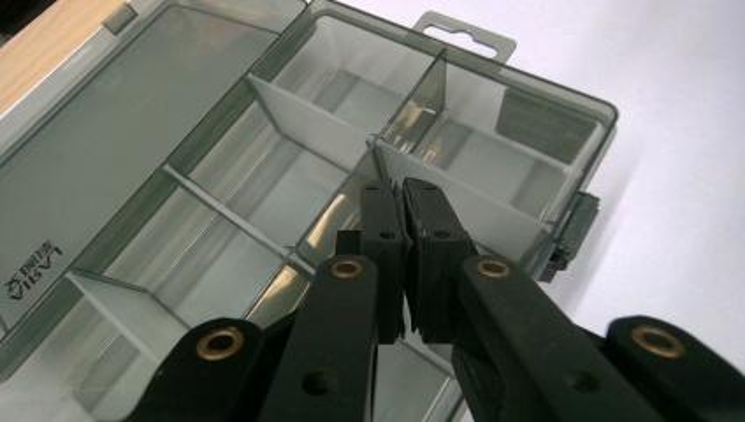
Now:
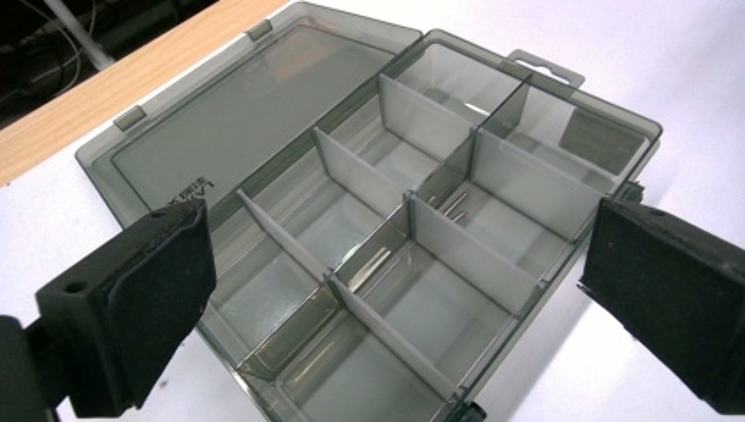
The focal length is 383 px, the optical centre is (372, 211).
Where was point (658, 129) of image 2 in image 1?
[612, 111]
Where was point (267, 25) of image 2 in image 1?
[129, 11]
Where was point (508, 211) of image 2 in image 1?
hidden
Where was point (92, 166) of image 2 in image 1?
out of view
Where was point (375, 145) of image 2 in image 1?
[271, 160]
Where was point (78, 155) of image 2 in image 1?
out of view
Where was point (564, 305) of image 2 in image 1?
hidden
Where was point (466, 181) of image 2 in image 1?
hidden
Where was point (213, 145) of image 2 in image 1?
[75, 185]
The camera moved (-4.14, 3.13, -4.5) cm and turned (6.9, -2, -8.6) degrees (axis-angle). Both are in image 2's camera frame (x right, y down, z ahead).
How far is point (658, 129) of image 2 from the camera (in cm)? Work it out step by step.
Match in image 1: (612, 111)
Lens distortion: small
With the camera's turn undone = (612, 111) rotated by (-6.9, 2, 8.6) degrees = (635, 195)
Disparity in y = 195 - 129 = 66 px
Pixels from centre = 195 - 211 = -16 px
Depth = (focal length × move down - pixels from centre × move ahead) / disparity = (383 × 3.13 - (-16) × (-4.5)) / 66 = (1198.79 - 72) / 66 = 1126.79 / 66 = 17.1 cm
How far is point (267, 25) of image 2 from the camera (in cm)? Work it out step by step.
Match in image 1: (129, 11)
Lens distortion: small
With the camera's turn undone = (129, 11) rotated by (-6.9, 2, 8.6) degrees = (187, 40)
Disparity in x = 187 - 267 = -80 px
Pixels from centre = 187 - 372 = -185 px
Depth = (focal length × move right - pixels from centre × move ahead) / disparity = (383 × (-4.14) - (-185) × (-4.5)) / (-80) = (-1585.62 - 832.5) / (-80) = -2418.12 / (-80) = 30.2 cm
